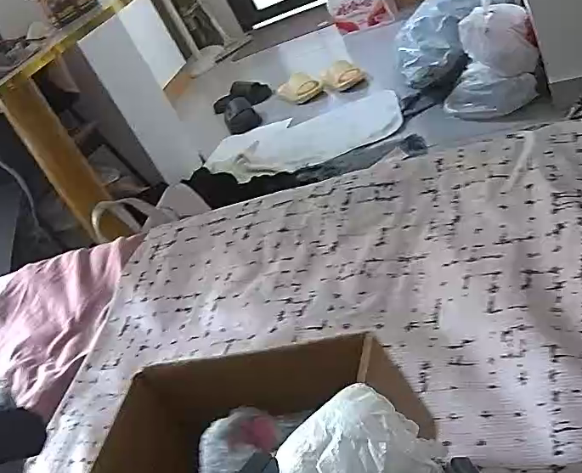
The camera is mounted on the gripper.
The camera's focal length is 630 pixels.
Question: Which one's nearer, the point at 237,326 or the point at 73,62? Tell me briefly.
Answer: I'd say the point at 237,326.

Question: distance from camera to the point at 562,66? Tell me briefly.
Answer: It's about 1.332 meters away.

Question: Which one is more in the foreground, the point at 245,70 or the point at 466,293? Tell me briefly.
Answer: The nearer one is the point at 466,293.

